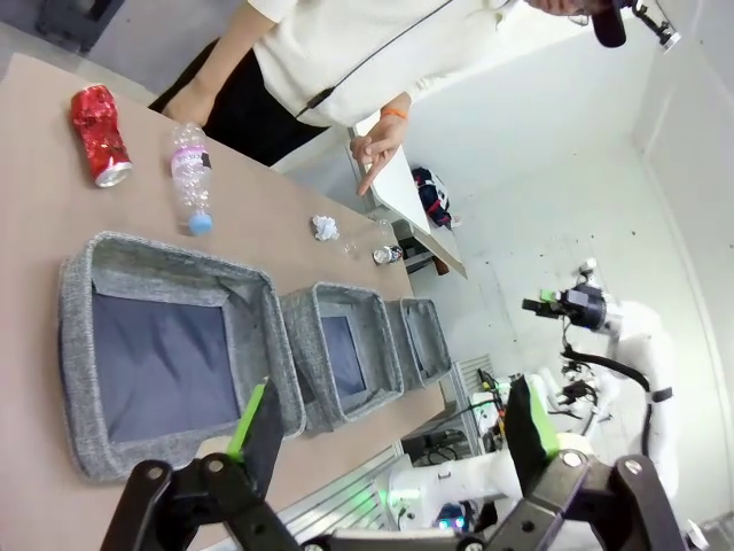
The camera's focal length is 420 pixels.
(1) How far does the red crushed can at (99, 137) lie from the point of view of this shot? (in m) Number only.
Solution: 0.40
(2) How far does the point at (102, 271) lie from the point of view of this shot? (in m) Number only.
Solution: 0.38
(3) How far does the point at (420, 178) lie from the point of view of this shot? (in m) Number only.
Solution: 2.68
